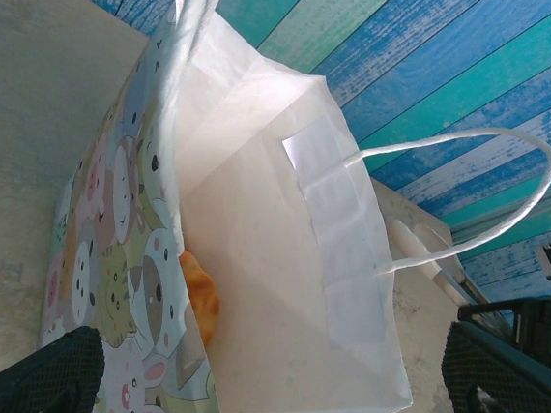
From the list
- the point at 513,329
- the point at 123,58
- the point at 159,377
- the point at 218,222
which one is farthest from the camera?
the point at 123,58

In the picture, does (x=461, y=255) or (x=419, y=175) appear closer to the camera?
(x=419, y=175)

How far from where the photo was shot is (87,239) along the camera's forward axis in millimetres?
224

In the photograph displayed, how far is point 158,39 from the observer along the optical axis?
17.9 centimetres

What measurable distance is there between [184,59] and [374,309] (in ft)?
0.538

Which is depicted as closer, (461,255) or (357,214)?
(357,214)

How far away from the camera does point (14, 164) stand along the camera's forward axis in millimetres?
356

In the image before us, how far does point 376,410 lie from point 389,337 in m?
0.037

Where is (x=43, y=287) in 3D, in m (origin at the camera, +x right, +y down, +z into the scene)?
(-0.208, 0.073, 0.331)

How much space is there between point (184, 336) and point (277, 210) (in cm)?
17.3

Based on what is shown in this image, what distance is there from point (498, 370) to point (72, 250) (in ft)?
0.841

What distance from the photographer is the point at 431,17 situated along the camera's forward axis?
0.546 metres

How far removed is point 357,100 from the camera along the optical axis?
0.671 metres

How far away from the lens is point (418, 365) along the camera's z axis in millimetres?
655

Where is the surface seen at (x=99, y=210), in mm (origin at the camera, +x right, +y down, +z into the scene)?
(-100, 2, 212)

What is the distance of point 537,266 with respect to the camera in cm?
85.7

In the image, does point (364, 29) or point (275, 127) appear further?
point (364, 29)

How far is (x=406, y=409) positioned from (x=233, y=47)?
60.0cm

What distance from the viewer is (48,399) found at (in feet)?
0.240

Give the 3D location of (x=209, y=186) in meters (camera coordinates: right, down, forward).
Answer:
(-0.060, -0.018, 0.342)

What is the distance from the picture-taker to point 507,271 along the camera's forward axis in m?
0.904

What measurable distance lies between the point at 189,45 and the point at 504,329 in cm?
43.2

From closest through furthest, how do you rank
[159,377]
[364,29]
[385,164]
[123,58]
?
[159,377] → [123,58] → [364,29] → [385,164]
